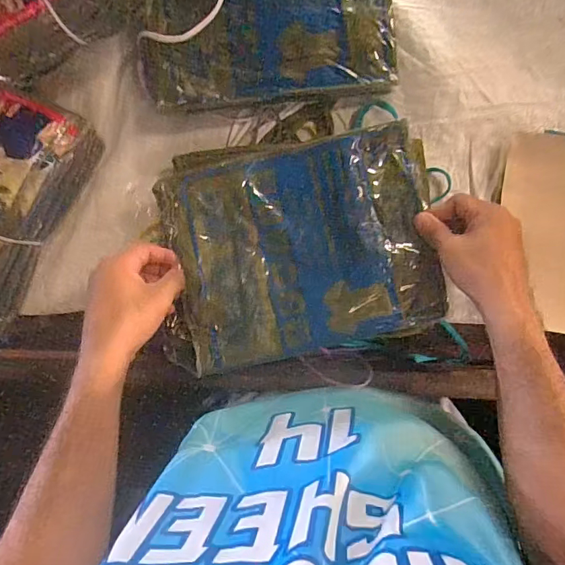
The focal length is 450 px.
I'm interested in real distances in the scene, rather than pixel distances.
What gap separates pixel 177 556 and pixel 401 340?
0.308 meters

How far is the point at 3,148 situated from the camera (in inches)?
18.32

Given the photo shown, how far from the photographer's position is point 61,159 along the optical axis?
0.500 meters

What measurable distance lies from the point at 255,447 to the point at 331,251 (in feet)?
0.684

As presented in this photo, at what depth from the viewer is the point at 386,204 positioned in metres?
0.471

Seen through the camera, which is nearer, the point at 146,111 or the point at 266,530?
the point at 266,530

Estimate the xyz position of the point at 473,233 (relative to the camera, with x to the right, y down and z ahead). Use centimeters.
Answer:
(17.6, -4.5, 41.9)

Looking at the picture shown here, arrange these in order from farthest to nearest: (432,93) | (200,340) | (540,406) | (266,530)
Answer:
(432,93), (200,340), (540,406), (266,530)

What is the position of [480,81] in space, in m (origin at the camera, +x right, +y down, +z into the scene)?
(0.227, -0.230, 0.522)

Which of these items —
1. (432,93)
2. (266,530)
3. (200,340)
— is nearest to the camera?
(266,530)

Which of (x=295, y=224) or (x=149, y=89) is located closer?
(x=295, y=224)

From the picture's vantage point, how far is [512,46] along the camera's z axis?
528 millimetres

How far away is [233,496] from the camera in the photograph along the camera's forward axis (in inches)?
12.71

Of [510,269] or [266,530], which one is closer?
[266,530]

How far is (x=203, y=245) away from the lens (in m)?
0.472

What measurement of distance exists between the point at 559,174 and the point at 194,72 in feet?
1.384

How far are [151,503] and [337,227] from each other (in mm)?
304

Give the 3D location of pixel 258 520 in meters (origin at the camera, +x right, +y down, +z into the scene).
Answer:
(-0.015, 0.153, 0.292)

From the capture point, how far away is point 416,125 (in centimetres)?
53.2

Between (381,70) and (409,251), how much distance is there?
8.22 inches

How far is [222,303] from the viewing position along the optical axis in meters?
0.468

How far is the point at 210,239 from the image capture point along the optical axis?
47.5 cm

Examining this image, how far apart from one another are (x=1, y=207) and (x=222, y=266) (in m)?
0.236
